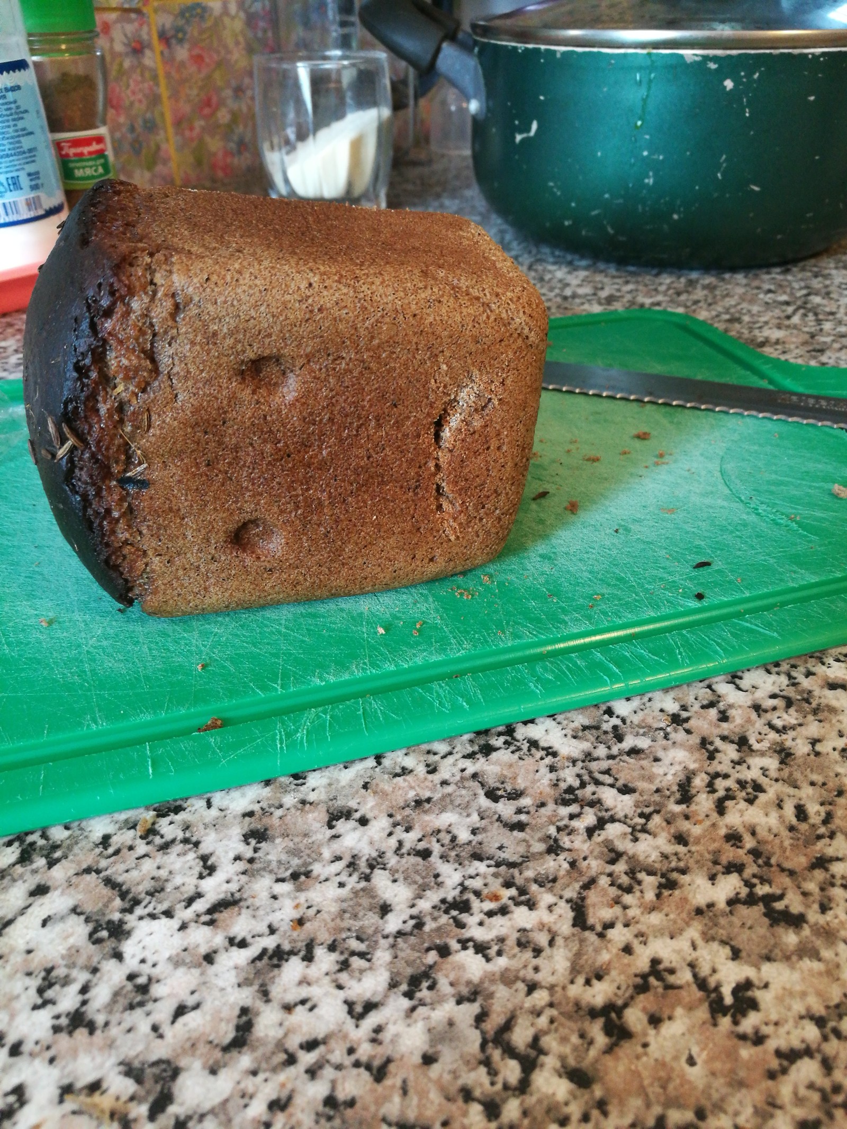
> Can you estimate how wide the drinking glass near x=325, y=124 actually is?
A) 11.2 centimetres B) 7.1 centimetres C) 4.5 centimetres D) 17.7 centimetres
B
> i need the depth for the drinking glass near x=325, y=124
A) 128.7 centimetres B) 63.6 centimetres C) 183.1 centimetres D) 90.5 centimetres
B
